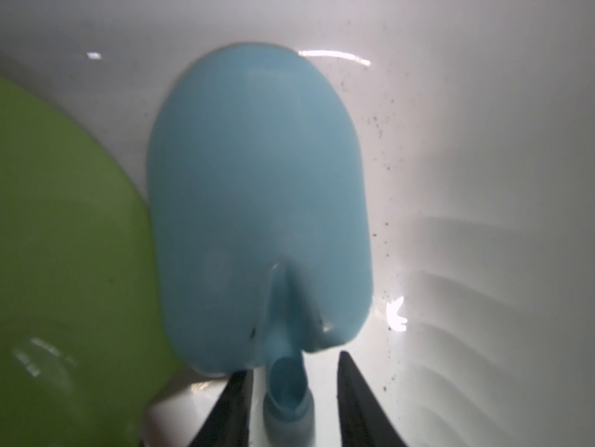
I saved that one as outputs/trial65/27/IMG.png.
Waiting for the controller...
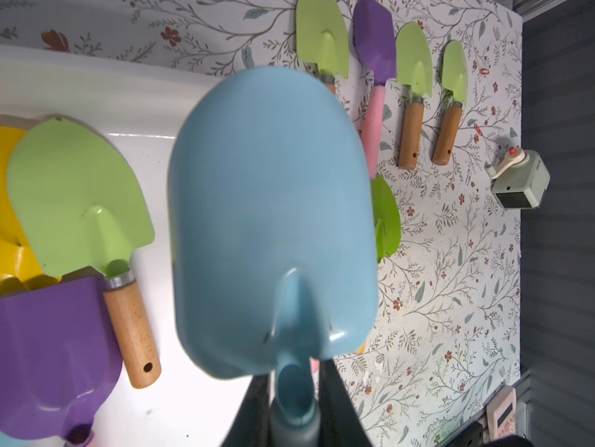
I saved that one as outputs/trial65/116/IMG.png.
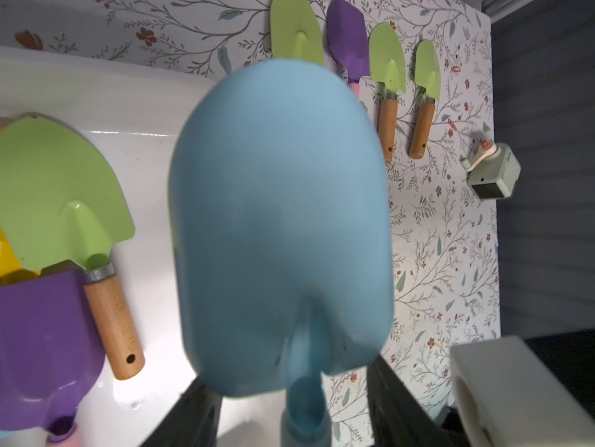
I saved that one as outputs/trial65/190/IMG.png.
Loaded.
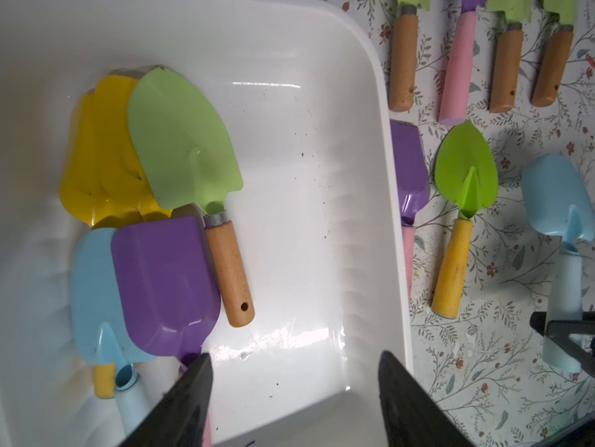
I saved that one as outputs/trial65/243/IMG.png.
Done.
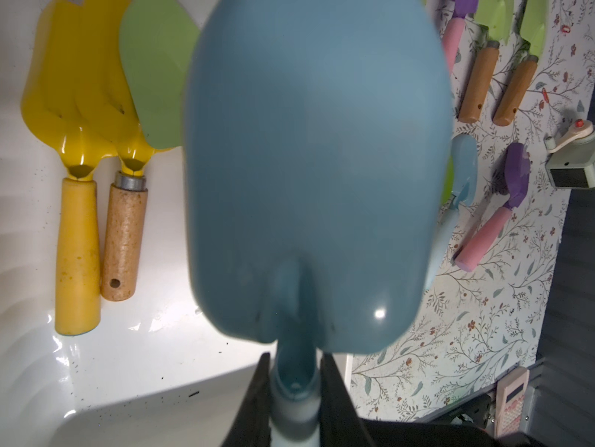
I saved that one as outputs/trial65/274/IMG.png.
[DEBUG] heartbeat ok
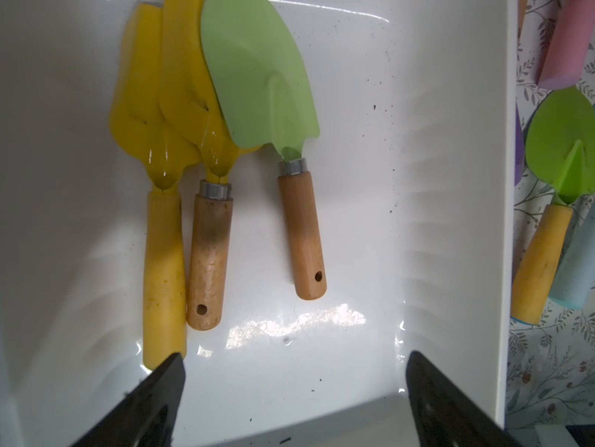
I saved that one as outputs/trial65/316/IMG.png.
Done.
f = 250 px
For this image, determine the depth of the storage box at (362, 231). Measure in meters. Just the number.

0.196

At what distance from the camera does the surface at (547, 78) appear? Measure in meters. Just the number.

0.217

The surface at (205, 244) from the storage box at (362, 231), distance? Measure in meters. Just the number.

0.117

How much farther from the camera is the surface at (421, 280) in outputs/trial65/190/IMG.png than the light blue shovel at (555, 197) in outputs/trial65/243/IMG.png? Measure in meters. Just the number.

0.176

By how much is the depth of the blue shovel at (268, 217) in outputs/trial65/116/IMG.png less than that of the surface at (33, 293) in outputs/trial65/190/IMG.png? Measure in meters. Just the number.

0.081

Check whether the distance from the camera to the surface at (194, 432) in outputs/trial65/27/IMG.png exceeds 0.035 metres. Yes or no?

yes

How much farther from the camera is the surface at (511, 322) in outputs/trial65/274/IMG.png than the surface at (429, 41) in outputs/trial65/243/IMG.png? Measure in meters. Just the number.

0.206

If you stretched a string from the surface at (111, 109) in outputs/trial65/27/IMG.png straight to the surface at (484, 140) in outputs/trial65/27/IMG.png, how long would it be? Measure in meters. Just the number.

0.097

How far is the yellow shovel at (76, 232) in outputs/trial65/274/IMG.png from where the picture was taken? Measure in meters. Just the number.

0.153

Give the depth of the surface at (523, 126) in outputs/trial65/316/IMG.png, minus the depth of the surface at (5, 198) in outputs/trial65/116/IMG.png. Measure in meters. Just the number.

0.085

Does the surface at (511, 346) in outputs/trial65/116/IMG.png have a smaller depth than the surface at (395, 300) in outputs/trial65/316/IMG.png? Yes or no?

no

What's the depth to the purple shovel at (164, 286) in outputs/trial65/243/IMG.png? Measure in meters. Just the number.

0.167

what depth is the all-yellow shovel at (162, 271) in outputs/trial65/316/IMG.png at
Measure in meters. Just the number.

0.137

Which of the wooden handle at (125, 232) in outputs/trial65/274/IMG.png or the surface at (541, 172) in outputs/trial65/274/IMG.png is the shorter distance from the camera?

wooden handle at (125, 232) in outputs/trial65/274/IMG.png

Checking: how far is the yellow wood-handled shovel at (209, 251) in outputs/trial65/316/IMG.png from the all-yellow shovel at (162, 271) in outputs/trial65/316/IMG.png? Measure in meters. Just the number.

0.027

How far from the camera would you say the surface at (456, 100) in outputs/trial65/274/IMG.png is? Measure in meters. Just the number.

0.322

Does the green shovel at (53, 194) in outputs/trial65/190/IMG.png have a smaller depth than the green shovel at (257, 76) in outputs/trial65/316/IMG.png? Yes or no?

no

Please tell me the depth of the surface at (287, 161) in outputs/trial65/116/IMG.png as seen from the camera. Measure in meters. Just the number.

0.081

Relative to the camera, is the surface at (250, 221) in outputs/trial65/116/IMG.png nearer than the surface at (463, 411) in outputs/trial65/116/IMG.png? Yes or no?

yes

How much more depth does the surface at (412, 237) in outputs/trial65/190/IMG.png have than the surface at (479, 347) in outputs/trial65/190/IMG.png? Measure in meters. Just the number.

0.335

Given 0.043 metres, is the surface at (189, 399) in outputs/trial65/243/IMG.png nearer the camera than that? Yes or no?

no

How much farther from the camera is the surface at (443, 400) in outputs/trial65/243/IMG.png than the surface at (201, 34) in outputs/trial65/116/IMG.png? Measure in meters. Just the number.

0.079

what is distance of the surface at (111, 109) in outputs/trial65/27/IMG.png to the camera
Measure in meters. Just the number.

0.063

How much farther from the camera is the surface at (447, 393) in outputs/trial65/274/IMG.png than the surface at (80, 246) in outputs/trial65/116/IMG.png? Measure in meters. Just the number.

0.268

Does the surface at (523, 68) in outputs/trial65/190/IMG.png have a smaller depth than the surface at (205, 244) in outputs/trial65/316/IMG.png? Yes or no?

no

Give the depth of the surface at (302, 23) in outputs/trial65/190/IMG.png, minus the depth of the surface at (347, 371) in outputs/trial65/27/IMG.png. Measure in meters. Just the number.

0.208

